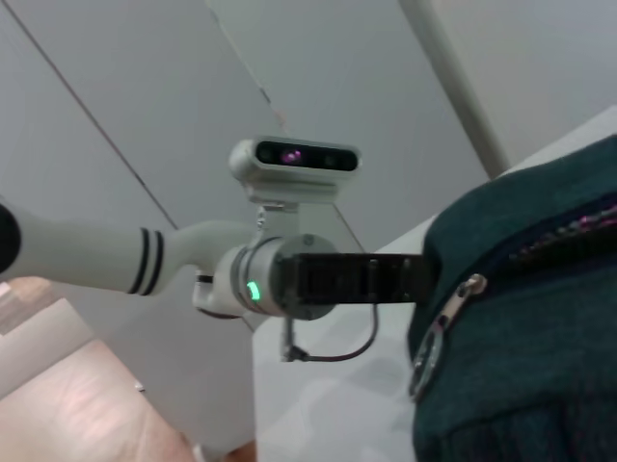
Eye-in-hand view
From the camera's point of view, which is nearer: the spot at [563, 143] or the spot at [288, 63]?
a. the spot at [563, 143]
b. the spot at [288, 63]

a.

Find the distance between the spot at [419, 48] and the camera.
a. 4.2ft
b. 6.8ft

a.

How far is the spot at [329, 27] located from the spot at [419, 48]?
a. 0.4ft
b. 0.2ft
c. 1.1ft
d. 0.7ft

d.

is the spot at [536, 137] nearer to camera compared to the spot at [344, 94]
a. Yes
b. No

a.

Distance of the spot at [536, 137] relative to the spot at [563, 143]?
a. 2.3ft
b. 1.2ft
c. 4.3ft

b.

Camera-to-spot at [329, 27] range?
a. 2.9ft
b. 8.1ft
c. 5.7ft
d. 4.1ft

d.

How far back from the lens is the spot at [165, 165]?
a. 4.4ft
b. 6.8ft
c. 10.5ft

a.

